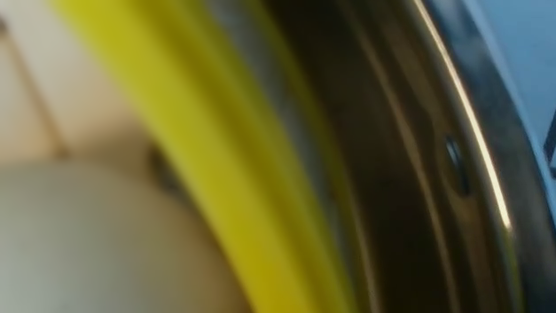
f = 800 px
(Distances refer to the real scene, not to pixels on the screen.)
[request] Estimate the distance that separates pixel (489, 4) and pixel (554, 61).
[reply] My estimate is 0.018m.
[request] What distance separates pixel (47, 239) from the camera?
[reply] Estimated at 0.089m.
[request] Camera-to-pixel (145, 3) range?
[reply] Pixel (145, 3) sits about 0.070m away.
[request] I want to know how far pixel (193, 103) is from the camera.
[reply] About 0.070m from the camera.
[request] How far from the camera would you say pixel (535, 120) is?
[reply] Roughly 0.167m.
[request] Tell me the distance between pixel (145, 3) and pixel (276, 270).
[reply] Somewhere around 0.026m.
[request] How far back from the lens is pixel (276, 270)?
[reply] 0.074m, roughly.
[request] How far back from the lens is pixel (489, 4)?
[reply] That's 0.168m.
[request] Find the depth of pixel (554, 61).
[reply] 0.166m or so.
